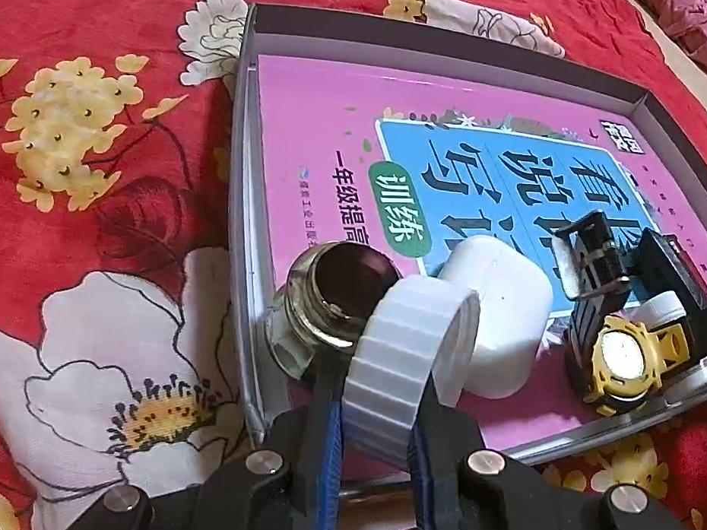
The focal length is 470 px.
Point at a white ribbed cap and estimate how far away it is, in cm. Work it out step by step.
Position in the image: (422, 329)
Edge pixels: (377, 457), (440, 279)
Span in pixels = sqrt((440 - 377)^2 + (457 - 279)^2) = 189 px
Actual span ≈ 4.5 cm
Depth = focal length * actual span / span in pixels = 470 * 4.5 / 189 = 11.2 cm
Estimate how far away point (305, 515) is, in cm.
6.9
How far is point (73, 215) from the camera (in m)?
0.154
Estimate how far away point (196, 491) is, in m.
0.075
